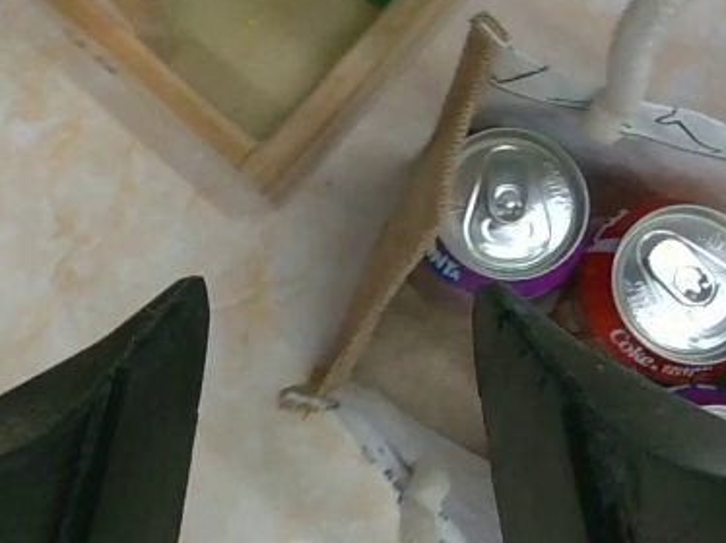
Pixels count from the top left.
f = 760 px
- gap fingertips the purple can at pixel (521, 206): 13 cm
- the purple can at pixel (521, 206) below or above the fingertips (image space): above
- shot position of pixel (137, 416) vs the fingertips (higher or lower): lower
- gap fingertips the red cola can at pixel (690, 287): 16 cm
